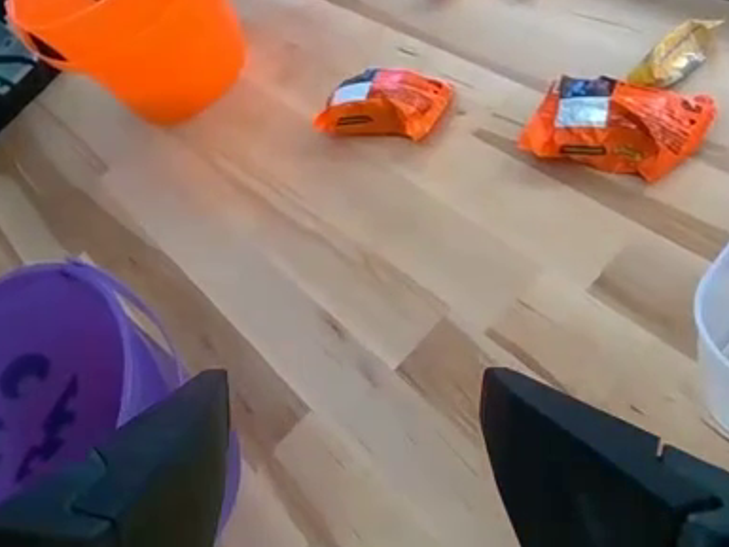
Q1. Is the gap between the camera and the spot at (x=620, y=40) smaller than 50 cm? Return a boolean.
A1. true

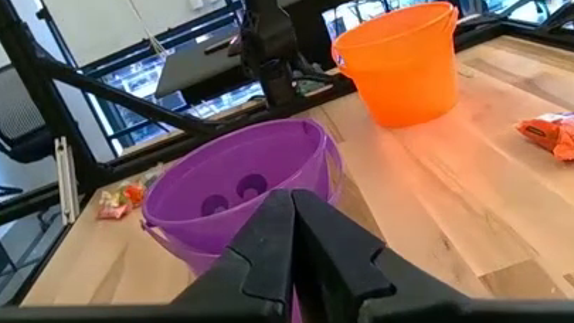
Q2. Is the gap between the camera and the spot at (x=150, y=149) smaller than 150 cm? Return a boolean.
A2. true

